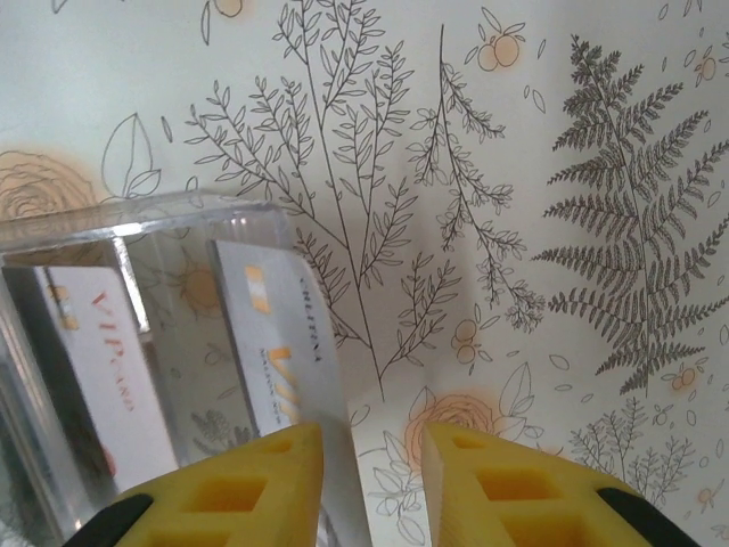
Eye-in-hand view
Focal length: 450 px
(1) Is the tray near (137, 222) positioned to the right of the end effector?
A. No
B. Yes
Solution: A
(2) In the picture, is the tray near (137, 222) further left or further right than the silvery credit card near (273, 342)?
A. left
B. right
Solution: A
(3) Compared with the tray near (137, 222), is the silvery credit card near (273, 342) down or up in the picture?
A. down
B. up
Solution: A
